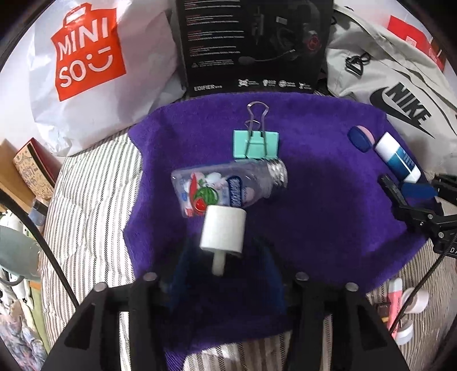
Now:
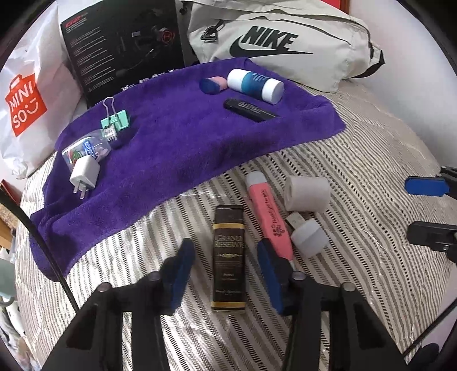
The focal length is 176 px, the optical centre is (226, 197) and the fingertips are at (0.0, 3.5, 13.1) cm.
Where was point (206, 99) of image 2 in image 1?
[357, 156]
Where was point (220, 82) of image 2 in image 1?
[371, 141]
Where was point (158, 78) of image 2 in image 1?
[305, 97]
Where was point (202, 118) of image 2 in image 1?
[364, 191]
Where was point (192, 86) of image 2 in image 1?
[336, 125]
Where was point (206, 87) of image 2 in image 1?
[357, 139]
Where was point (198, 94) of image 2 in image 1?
[347, 144]
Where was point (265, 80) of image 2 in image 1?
[412, 167]
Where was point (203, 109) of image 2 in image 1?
[361, 175]
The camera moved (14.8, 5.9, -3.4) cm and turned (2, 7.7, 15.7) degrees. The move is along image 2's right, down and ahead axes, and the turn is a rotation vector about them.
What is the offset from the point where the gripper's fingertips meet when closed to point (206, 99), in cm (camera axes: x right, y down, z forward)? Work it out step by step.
Match in image 1: (357, 156)
Lens distortion: too large to triangulate
Depth ≈ 22.2 cm
Right of the camera ≈ -2.7 cm
Down from the camera ≈ -14.2 cm
Offset = (right, down, depth) − fingertips = (-2.7, -14.2, 22.2) − (0.0, 3.5, 13.1) = (-2.7, -17.7, 9.1) cm
Would closing now pinch that exact spot? no
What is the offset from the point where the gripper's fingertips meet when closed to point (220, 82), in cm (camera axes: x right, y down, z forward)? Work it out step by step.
Match in image 1: (371, 141)
Lens distortion: too large to triangulate
Depth ≈ 22.0 cm
Right of the camera ≈ -0.8 cm
Down from the camera ≈ -17.1 cm
Offset = (right, down, depth) − fingertips = (-0.8, -17.1, 22.0) − (0.0, 3.5, 13.1) = (-0.8, -20.6, 8.9) cm
Would closing now pinch that exact spot? no
